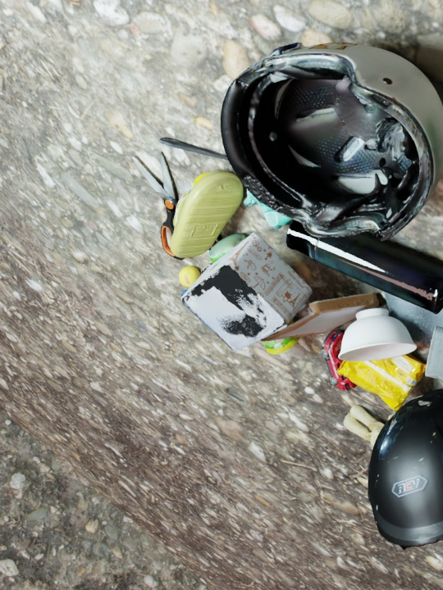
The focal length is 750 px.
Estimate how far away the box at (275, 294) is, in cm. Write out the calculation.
Opposite edges: (182, 294), (378, 302)
Physical size across the view ≈ 30.2 cm
Apparent size = √((378 - 182)² + (302 - 294)²) = 196 px
Distance from the camera = focal length · physical size / apparent size = 750 · 30.2 / 196 = 115.6 cm
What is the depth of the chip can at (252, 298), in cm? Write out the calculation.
Opposite edges: (281, 258), (210, 329)
Physical size across the view ≈ 17.2 cm
Apparent size = √((281 - 210)² + (329 - 258)²) = 100 px
Distance from the camera = focal length · physical size / apparent size = 750 · 17.2 / 100 = 129.0 cm
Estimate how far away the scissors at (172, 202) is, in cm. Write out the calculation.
Opposite edges: (132, 156), (214, 241)
Physical size across the view ≈ 20.6 cm
Apparent size = √((214 - 132)² + (241 - 156)²) = 118 px
Distance from the camera = focal length · physical size / apparent size = 750 · 20.6 / 118 = 130.9 cm
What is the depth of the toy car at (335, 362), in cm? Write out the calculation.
Opposite edges: (331, 330), (345, 390)
Physical size across the view ≈ 10.5 cm
Apparent size = √((345 - 331)² + (390 - 330)²) = 62 px
Distance from the camera = focal length · physical size / apparent size = 750 · 10.5 / 62 = 127.0 cm
